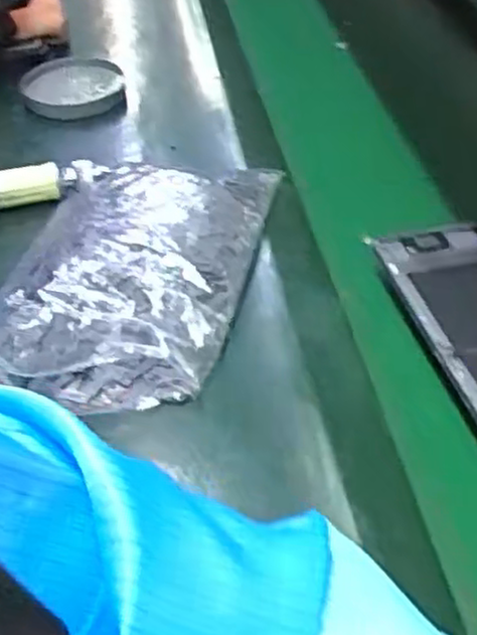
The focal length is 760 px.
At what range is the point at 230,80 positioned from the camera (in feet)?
3.448

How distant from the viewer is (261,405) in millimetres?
504

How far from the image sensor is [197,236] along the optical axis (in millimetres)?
587

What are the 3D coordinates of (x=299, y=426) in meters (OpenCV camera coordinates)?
(0.039, 0.070, 0.500)

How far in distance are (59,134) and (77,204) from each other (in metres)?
0.189

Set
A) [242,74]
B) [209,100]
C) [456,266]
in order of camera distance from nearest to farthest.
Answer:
[456,266] → [209,100] → [242,74]

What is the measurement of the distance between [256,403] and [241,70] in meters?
0.676

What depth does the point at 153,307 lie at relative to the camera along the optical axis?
0.546 meters

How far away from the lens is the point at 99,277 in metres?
0.561

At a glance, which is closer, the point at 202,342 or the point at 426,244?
the point at 202,342

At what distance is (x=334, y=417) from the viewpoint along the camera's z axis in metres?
0.506

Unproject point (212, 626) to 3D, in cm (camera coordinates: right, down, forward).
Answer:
(-0.8, 8.9, 22.8)

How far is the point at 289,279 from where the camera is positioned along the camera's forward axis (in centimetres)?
60.2

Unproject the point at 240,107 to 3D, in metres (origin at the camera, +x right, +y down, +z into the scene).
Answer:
(0.002, -0.299, 1.050)

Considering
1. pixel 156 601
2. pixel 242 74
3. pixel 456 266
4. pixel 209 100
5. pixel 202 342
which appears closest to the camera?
pixel 156 601

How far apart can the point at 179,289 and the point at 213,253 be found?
0.047m

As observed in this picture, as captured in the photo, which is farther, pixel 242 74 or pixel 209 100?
pixel 242 74

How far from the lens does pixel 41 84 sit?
31.99 inches

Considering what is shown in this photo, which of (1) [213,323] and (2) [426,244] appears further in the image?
(2) [426,244]

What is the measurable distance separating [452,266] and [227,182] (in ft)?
0.652

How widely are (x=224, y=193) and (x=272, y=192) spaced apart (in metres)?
0.047

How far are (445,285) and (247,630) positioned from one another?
15.74 inches

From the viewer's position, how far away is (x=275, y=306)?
57.2 cm
